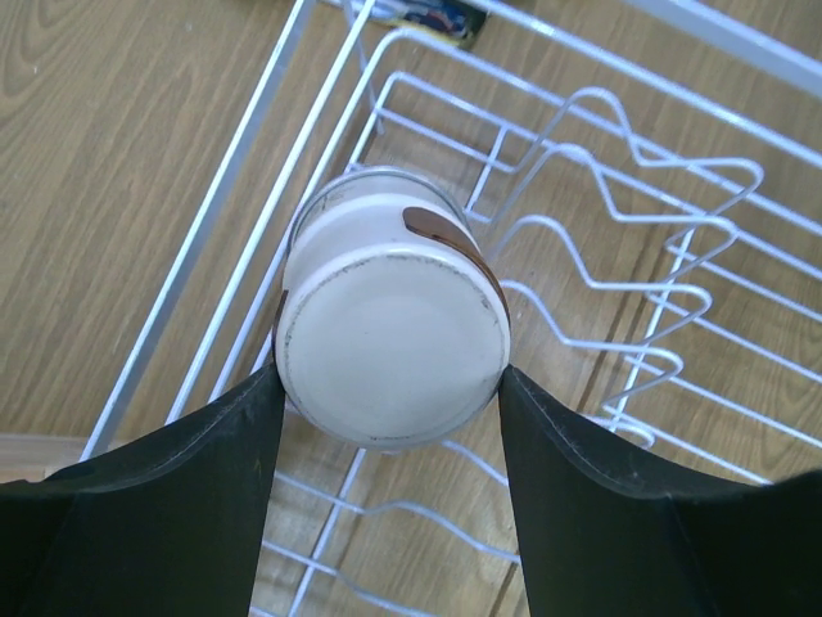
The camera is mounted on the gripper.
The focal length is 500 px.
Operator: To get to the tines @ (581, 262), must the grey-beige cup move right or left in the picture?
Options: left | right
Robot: right
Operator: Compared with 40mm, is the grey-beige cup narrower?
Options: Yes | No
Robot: No
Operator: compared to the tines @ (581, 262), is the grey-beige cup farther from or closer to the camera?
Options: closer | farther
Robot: closer
